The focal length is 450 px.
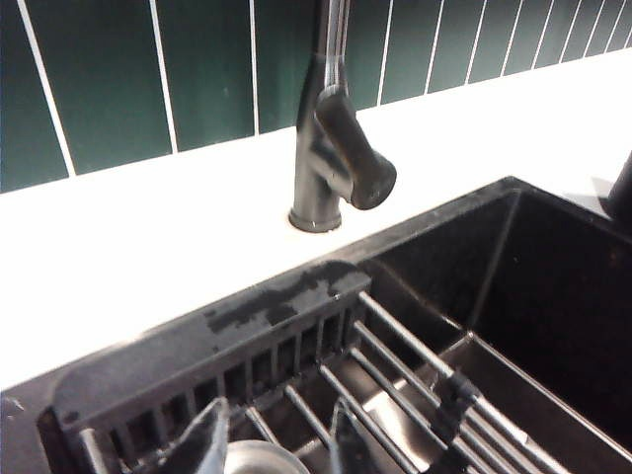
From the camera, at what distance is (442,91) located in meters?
0.548

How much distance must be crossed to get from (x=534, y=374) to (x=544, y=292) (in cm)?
10.5

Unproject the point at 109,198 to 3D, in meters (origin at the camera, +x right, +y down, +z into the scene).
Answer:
(-0.164, -0.030, 0.344)

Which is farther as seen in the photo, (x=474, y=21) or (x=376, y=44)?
(x=474, y=21)

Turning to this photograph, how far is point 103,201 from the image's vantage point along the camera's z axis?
342mm

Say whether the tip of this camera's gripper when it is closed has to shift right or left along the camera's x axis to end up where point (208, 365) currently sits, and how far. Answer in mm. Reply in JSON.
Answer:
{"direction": "left", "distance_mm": 59}

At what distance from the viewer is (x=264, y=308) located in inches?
11.79

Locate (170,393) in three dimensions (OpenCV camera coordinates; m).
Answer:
(-0.088, 0.089, 0.257)

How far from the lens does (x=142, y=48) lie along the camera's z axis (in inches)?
12.29

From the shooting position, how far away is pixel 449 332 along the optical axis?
0.534 m

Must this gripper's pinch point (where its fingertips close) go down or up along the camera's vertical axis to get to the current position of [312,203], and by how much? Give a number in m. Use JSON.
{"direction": "up", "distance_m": 0.066}

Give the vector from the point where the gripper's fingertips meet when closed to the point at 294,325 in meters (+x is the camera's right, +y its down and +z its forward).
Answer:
(-0.011, 0.020, 0.204)

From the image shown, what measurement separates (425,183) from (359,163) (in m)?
0.209

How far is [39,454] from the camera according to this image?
21.3cm

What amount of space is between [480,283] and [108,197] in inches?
15.61

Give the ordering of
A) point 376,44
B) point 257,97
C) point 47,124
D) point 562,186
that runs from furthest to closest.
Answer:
point 562,186, point 376,44, point 257,97, point 47,124

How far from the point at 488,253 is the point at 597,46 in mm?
495

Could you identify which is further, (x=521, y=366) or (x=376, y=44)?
(x=521, y=366)

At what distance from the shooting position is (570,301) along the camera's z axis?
1.496ft

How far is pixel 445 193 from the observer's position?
46.5cm

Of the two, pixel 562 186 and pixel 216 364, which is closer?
pixel 216 364

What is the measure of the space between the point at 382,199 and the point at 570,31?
537mm

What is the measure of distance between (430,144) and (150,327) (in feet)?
1.351

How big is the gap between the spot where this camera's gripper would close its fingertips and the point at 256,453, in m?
0.210

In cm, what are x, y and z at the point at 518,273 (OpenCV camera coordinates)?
(21.2, 3.8, 49.1)

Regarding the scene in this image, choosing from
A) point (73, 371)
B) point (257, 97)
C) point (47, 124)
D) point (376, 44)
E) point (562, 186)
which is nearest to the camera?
point (73, 371)

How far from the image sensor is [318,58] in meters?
0.315
